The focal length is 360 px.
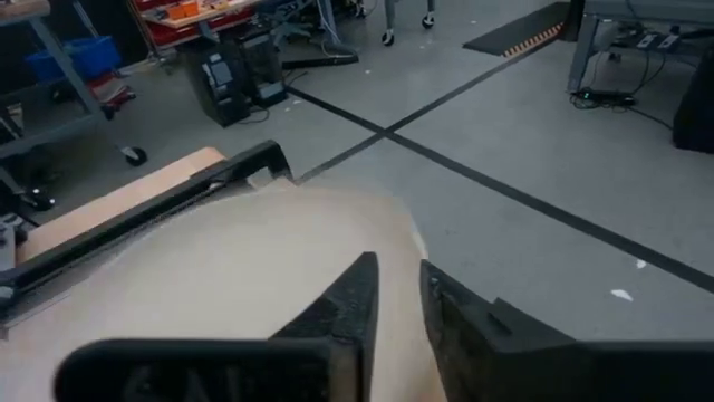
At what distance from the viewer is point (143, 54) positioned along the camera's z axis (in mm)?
3329

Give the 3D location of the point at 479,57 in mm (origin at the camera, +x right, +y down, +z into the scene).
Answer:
(839, -1009, 2510)

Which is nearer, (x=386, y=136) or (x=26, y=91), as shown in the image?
(x=386, y=136)

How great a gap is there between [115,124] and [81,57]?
50.6 cm

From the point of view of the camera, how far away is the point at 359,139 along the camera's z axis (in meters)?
2.007

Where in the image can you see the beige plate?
[224,292]

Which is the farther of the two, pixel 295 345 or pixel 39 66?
pixel 39 66

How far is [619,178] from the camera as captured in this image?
1473mm

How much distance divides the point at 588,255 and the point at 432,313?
1.385 m

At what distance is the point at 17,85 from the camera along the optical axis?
2.355 metres

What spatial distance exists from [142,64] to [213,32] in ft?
4.676

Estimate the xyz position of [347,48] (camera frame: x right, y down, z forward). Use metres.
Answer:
(-0.094, -1.274, 2.991)

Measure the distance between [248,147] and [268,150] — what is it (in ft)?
5.705

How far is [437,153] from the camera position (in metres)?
1.754

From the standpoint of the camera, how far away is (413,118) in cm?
203.6

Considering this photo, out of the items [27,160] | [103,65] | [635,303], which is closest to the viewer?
[635,303]

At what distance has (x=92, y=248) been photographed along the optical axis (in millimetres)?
451

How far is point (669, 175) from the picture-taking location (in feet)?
4.724
